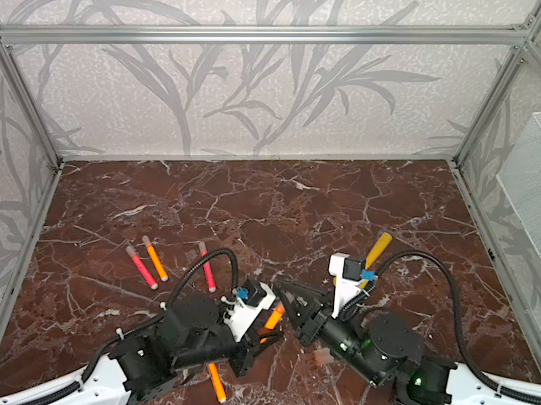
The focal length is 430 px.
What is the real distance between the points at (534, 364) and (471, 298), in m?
0.17
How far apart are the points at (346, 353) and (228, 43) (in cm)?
73.2
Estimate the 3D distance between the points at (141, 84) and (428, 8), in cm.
69.8
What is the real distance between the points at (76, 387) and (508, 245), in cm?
105.4
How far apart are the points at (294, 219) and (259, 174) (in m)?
0.18
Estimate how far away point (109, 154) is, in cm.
127.2
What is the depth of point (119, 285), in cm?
97.9
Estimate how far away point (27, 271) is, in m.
1.01
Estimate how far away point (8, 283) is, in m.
1.04
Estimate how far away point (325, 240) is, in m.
1.06
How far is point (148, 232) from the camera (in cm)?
107.6
